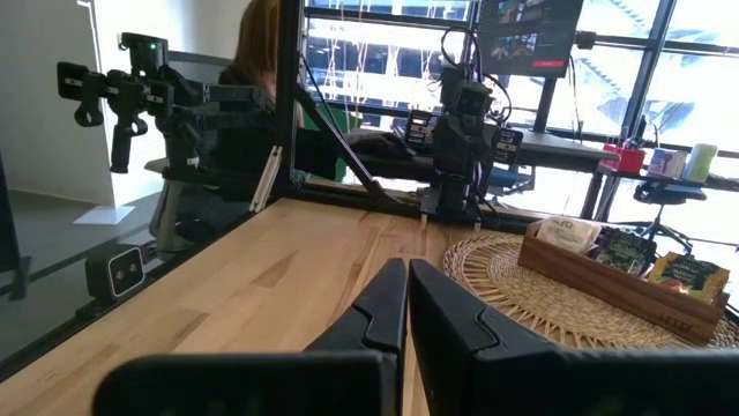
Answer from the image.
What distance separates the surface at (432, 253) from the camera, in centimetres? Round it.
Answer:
~61 centimetres
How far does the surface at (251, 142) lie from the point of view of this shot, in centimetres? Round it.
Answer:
~88 centimetres
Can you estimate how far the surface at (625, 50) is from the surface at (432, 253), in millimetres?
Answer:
~3430 millimetres
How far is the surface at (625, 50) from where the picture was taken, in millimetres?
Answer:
~3059 millimetres
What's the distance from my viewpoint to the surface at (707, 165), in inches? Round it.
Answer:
~81 inches
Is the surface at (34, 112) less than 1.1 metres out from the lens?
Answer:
nope
